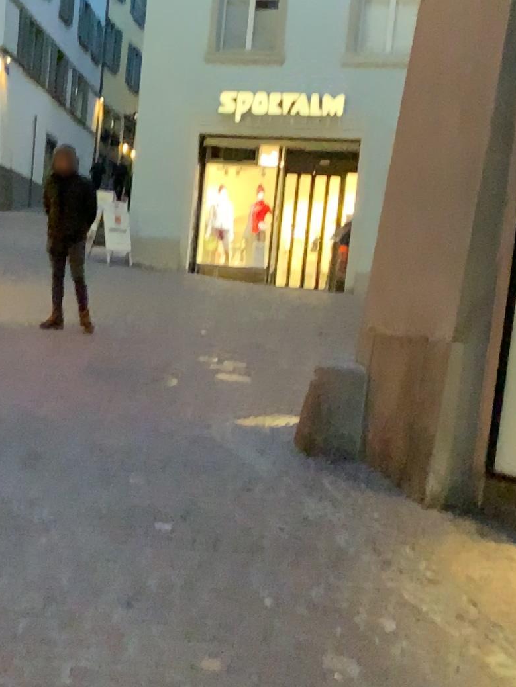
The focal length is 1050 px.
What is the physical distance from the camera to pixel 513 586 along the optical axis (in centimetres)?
432

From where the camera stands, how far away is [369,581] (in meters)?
4.05

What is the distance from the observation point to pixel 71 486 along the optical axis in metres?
4.69

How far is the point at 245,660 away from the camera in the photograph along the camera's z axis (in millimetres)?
3122

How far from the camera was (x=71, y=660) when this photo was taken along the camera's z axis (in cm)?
291
